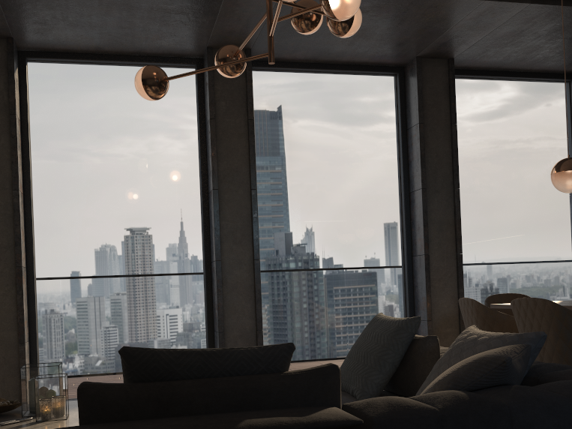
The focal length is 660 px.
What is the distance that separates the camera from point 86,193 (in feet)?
18.5

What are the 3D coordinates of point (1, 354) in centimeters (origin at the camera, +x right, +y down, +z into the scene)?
(-223, 109, 506)

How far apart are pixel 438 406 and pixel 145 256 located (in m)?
4.20

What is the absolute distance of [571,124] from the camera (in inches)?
273

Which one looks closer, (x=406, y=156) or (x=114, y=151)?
(x=114, y=151)

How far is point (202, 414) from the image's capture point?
184 centimetres

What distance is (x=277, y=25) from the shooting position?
5.38 m

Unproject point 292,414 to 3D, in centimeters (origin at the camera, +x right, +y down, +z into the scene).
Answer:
(2, 56, 180)

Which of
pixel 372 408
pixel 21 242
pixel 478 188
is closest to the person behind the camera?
pixel 372 408

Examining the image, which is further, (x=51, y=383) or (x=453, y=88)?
(x=453, y=88)

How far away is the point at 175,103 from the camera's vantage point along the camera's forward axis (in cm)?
593

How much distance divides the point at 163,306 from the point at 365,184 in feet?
7.17

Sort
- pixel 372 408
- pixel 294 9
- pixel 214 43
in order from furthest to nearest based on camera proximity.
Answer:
pixel 214 43 > pixel 294 9 > pixel 372 408

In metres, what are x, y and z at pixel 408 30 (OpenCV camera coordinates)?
(0.99, -1.49, 5.61)

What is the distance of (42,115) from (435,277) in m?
3.71

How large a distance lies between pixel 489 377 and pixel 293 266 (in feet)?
13.2

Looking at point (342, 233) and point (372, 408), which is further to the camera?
point (342, 233)

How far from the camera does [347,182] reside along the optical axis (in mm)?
6240

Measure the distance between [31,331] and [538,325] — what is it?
12.8 ft

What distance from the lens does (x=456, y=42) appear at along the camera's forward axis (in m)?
5.93

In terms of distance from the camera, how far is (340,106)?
632 centimetres

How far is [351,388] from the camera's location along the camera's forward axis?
3.23 m

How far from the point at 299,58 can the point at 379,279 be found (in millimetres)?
2141
